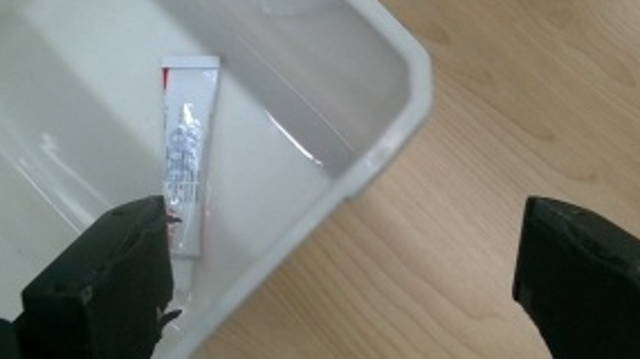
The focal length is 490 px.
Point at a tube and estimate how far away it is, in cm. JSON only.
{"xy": [189, 151], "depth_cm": 28.3}
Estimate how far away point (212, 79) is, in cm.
28.6
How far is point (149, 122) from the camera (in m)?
0.289
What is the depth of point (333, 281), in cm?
27.8
